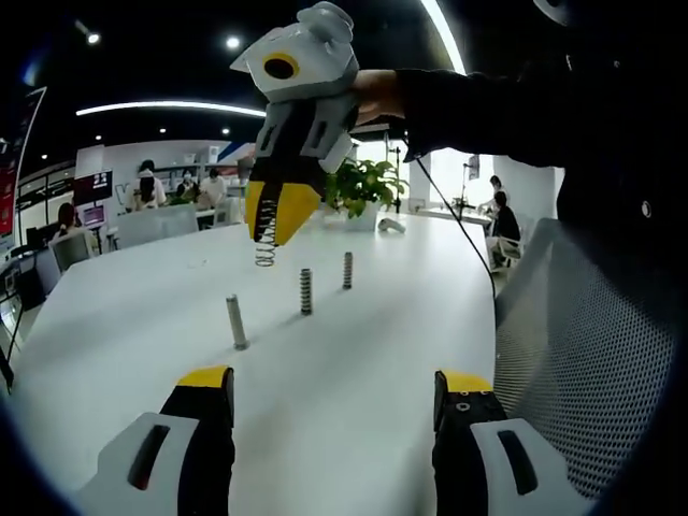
tape measure position in the image: No tape measure visible.
pixel of the bare pin: <235, 321>
the spot at pixel <448, 383> z distance from camera: 8.7 cm.
